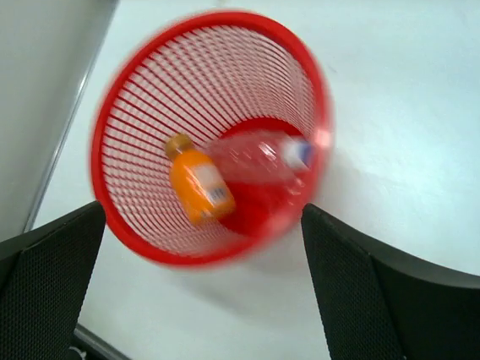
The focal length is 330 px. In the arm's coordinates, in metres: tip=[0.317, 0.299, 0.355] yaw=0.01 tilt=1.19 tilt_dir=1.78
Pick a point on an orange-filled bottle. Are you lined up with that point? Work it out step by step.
Orange-filled bottle: pixel (204, 193)
Where the gripper would land, going straight down: (320, 243)
Offset right in the picture: about -0.113 m
Offset up in the picture: about 0.054 m
Picture right, in the arm's axes = (cos(yaw), sin(yaw)) = (cos(0.01), sin(0.01)) = (1.000, 0.010)
Picture up, in the arm's axes = (-sin(yaw), cos(yaw)) = (-0.010, 1.000)
Move = offset right * picture right + offset up * picture up = -0.113 * (1.000, 0.010) + 0.054 * (-0.010, 1.000) = (-0.114, 0.053) m
Goal = tip + move = (0.317, 0.299) + (-0.114, 0.053) = (0.203, 0.352) m
Length of the move = sqrt((-0.114)^2 + 0.053^2) = 0.126 m
Lined up (within 0.02 m)? 0.126 >= 0.02, so no
